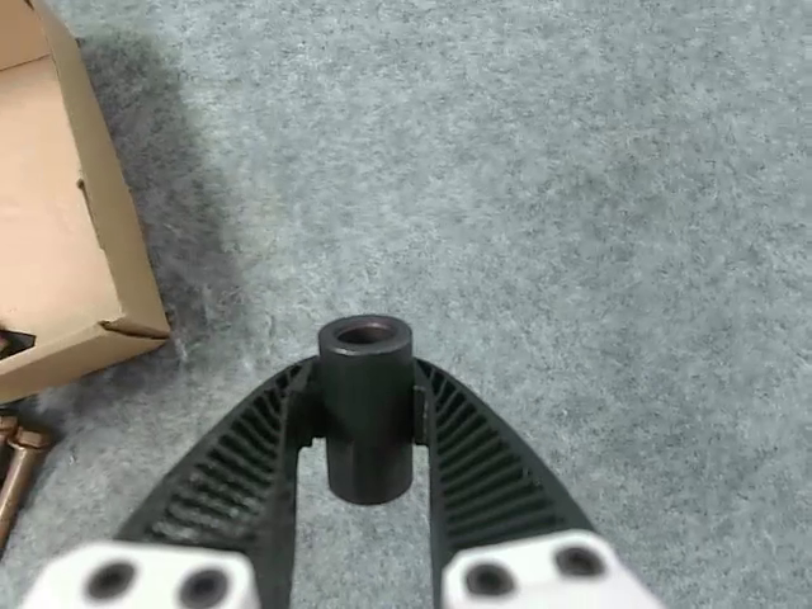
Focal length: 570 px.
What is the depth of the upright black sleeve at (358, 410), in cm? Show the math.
Physical span ≈ 2.0 cm
Edges: (322, 411), (413, 409)
Span in the image = √((413 − 322)² + (411 − 409)²) = 91 px
Distance = focal length × physical span ÷ span in the image = 570 × 2.0 ÷ 91 = 12.5 cm
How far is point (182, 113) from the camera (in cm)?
31.2
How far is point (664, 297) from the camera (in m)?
0.293
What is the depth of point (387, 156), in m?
0.305
